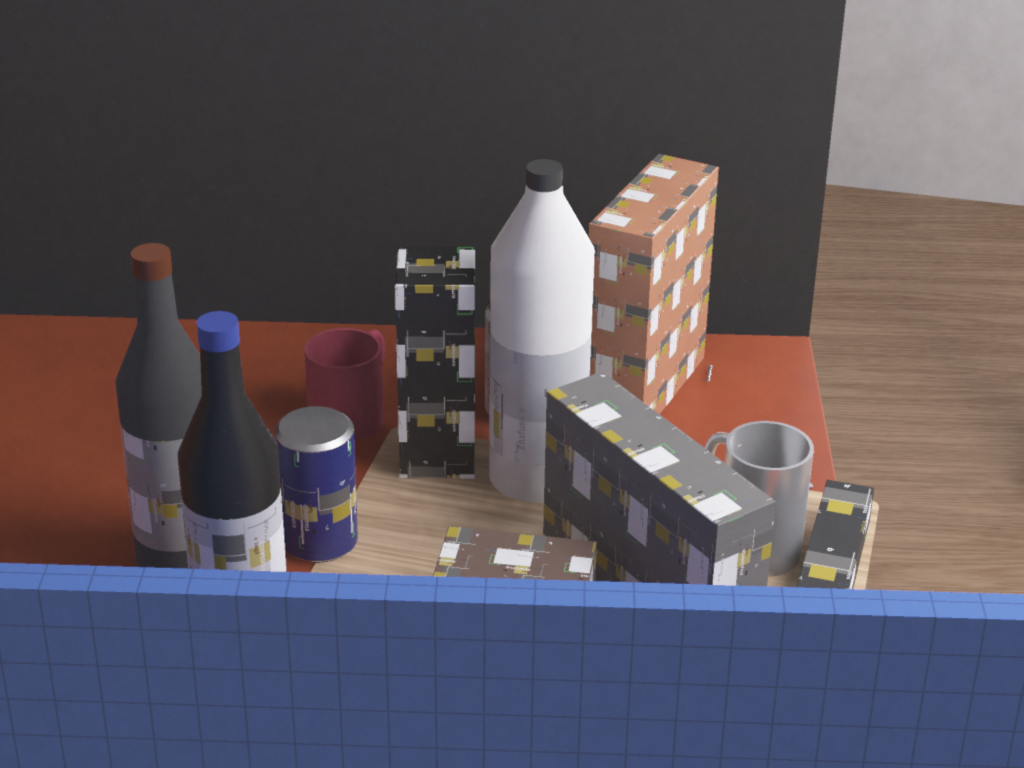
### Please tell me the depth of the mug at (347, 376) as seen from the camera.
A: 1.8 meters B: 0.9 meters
A

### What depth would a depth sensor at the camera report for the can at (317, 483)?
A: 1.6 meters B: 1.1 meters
A

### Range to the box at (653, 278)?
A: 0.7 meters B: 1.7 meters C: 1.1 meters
B

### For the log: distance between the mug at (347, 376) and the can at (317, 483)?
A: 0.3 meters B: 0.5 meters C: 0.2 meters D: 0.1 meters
C

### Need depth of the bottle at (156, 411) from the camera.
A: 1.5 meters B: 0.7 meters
A

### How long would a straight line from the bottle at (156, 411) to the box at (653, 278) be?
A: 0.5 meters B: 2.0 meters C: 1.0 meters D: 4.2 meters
A

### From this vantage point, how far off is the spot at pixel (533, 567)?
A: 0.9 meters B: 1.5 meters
B

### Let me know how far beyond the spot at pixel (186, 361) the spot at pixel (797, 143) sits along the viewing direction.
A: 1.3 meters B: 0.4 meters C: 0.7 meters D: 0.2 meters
B

